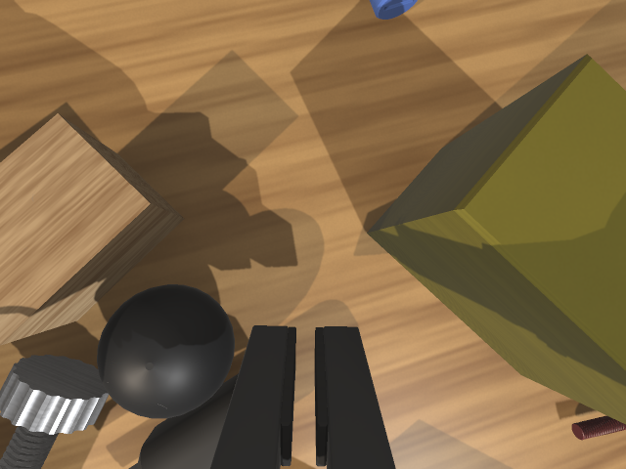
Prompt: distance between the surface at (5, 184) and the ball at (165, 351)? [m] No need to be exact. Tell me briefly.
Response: Approximately 0.06 m.

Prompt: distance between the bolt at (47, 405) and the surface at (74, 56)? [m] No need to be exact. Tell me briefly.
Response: Approximately 0.12 m.

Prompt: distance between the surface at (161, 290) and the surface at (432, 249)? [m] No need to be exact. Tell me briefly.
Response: Approximately 0.08 m.

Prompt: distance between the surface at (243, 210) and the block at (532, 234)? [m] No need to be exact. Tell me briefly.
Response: Approximately 0.10 m.

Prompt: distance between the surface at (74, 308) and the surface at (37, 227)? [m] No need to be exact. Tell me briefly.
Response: Approximately 0.03 m.

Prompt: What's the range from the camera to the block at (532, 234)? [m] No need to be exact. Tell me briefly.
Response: Close to 0.08 m.

